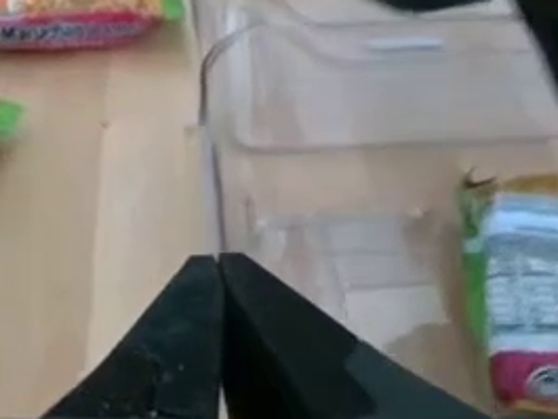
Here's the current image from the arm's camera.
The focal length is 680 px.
The picture puts the point at x=161, y=207 at a depth of 14 in.
The picture puts the point at x=506, y=323 at a depth of 11 in.
The picture puts the point at x=321, y=60 at a depth of 17 in.
The picture puts the point at x=9, y=173 at a depth of 14 in.
The picture puts the point at x=550, y=100 at a depth of 16 in.
The picture puts the point at x=260, y=144 at a depth of 15 in.
The distance from the camera to the point at x=135, y=211 comes out to 13 in.
A string stretched from the point at x=321, y=60 to the point at x=161, y=207 would measure 6 in.
